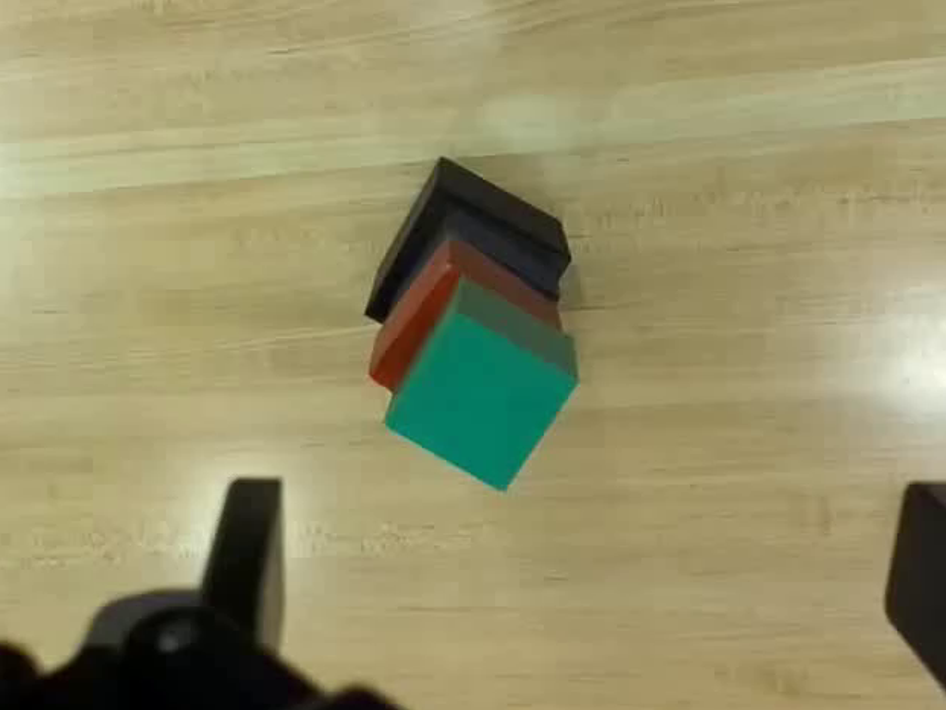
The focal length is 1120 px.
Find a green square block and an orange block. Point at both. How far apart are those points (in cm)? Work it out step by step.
Green square block: at (489, 381), depth ≈ 38.0 cm
Orange block: at (456, 264), depth ≈ 39.8 cm
Gap across the image ≈ 4.3 cm
Depth gap = 39.8 - 38.0 = 1.8 cm
Distance = sqrt(gap across the image^2 + depth gap^2) = sqrt(4.3^2 + 1.8^2) = 4.7 cm
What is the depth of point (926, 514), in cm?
15.3
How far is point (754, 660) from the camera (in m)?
0.610
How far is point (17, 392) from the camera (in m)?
0.597
